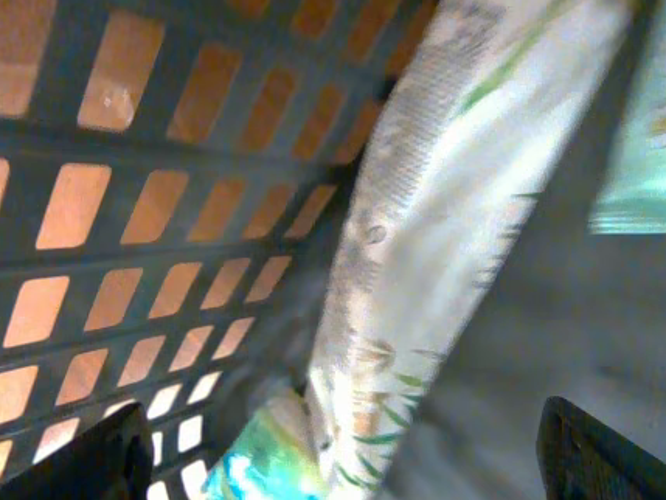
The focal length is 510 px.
The depth of the spot at [578, 173] exceeds that of the spot at [555, 446] by 7.7 centimetres.
The camera sees the spot at [199, 368] at a depth of 22.4 centimetres.
The distance from the camera to the spot at [191, 8] comes out to 11.1 centimetres.
The spot at [395, 452] is farther from the camera than the spot at [351, 420] by 4.0 centimetres.
Seen from the camera, the spot at [449, 191] lies at a depth of 15.5 centimetres.
